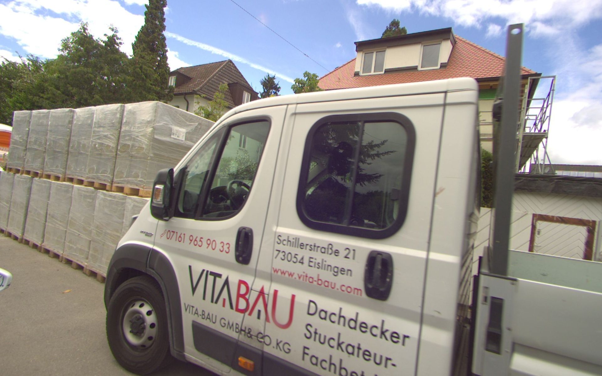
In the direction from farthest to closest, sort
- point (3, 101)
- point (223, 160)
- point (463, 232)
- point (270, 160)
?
point (3, 101) > point (223, 160) > point (270, 160) > point (463, 232)

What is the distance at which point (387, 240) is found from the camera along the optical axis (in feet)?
11.0

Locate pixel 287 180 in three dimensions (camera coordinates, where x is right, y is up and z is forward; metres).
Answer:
(-0.09, 0.09, 1.83)

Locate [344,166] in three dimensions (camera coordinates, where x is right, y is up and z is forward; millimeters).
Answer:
(257, 176, 1906)

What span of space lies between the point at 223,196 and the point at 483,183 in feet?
6.59

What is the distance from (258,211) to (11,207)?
6.96m

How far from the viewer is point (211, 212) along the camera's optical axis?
237cm

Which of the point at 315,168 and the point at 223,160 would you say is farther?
the point at 223,160

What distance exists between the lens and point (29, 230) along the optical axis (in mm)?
5615

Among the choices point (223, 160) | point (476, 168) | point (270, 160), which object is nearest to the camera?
point (476, 168)

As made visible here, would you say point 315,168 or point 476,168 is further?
point 315,168

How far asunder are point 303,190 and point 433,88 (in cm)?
82

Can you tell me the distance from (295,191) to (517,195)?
1028mm

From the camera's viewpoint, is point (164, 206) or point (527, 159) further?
point (164, 206)

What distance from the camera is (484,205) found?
1.45 m

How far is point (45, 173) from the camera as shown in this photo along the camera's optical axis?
217 inches

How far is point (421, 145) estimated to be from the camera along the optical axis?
133 centimetres

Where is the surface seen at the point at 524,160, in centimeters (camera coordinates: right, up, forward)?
(92, 14, 128)

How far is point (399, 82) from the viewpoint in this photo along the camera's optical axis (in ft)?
4.68

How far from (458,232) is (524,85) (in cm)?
62

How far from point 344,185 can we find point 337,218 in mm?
506

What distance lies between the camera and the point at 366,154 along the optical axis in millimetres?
1668

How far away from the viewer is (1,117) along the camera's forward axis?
1491cm
